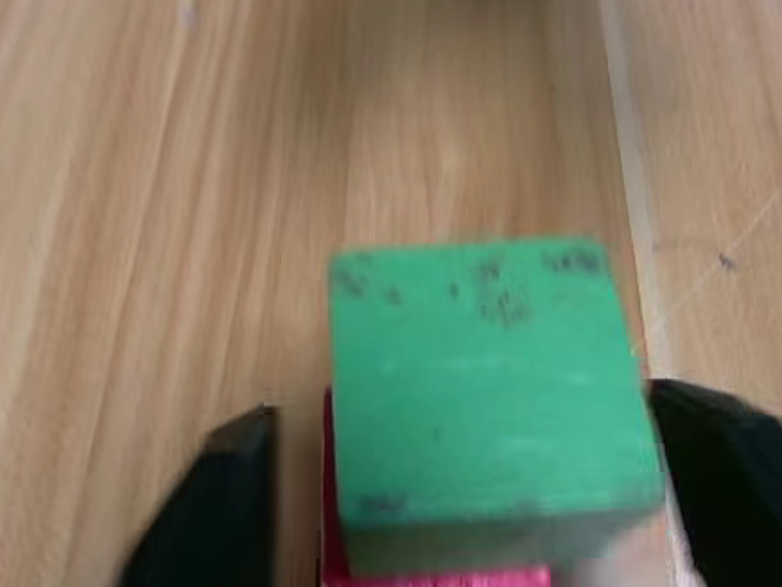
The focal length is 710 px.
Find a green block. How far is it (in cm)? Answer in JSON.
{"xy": [486, 388], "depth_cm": 10.6}
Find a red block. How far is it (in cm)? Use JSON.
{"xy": [434, 582], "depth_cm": 12.1}
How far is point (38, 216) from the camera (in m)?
0.19
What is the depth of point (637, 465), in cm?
10.1
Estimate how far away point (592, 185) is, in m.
0.20
